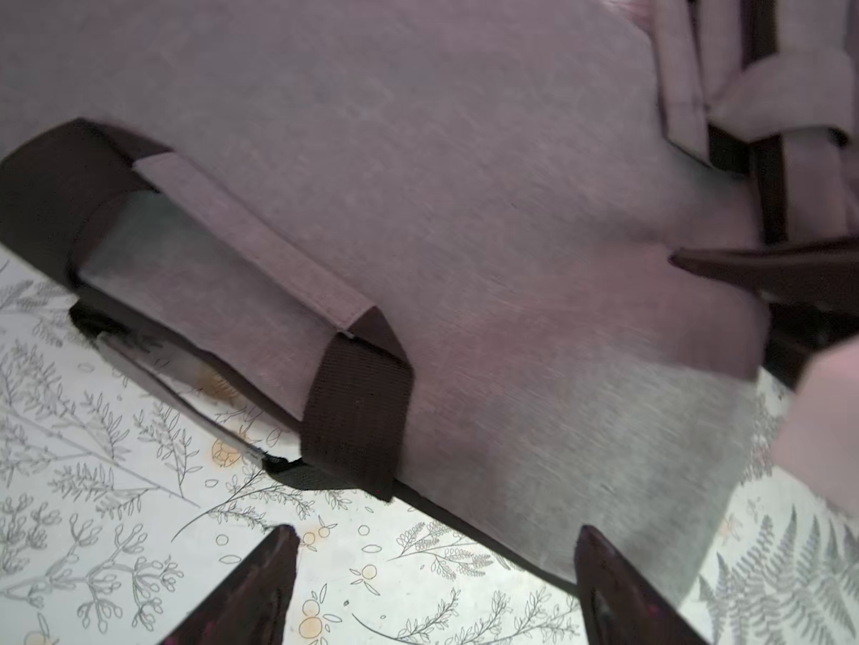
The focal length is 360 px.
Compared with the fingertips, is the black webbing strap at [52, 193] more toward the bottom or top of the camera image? Top.
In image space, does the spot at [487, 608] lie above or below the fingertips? Below.
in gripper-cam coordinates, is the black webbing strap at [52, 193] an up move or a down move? Up.
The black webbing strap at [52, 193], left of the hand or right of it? Left.
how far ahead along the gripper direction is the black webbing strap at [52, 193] 3.0 inches.
